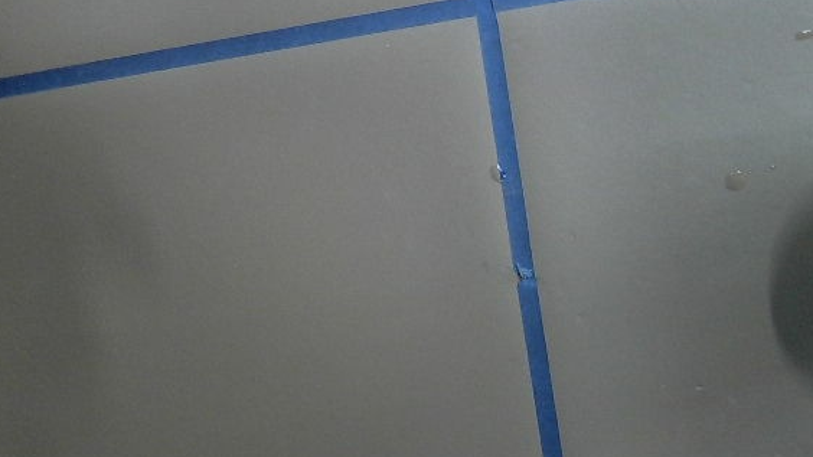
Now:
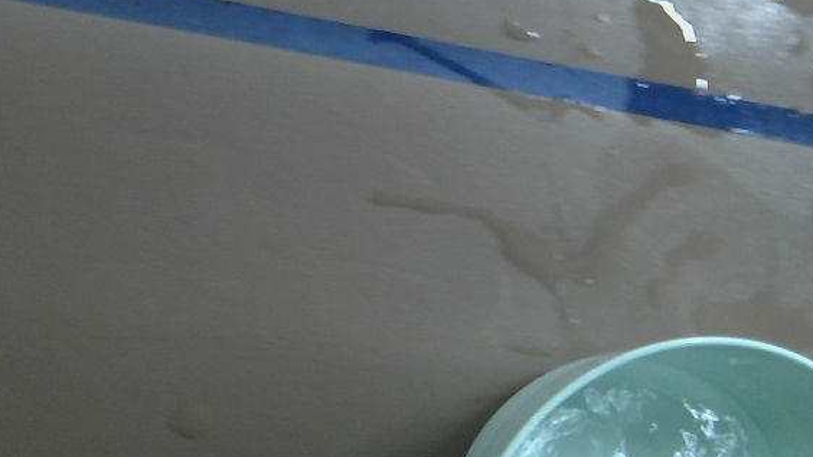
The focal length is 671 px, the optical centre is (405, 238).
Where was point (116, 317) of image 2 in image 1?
[680, 140]
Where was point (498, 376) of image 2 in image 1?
out of view
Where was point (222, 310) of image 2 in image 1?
[732, 121]
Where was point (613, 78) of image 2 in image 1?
out of view
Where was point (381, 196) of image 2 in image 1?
[799, 35]
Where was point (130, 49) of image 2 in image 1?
[648, 2]
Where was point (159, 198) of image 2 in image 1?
[684, 73]
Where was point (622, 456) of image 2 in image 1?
out of view
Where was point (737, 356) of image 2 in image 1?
out of view
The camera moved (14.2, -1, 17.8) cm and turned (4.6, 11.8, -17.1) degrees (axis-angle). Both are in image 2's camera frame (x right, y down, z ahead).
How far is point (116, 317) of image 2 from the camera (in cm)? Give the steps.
Same point in image 1: (680, 140)
Lens distortion: small
With the camera's turn undone = (680, 140) rotated by (-4.6, -11.8, 17.1) degrees = (538, 258)
Disparity in x = 538 - 116 = 422 px
Pixels from centre = 538 - 405 = 133 px
Depth = (focal length * move right - pixels from centre * move ahead) / disparity = (671 * 14.2 - 133 * 17.8) / 422 = (9528.2 - 2367.4) / 422 = 7160.8 / 422 = 17.0 cm
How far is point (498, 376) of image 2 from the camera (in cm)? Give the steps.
Same point in image 1: out of view, so can't triangulate
Estimated depth: about 18.5 cm
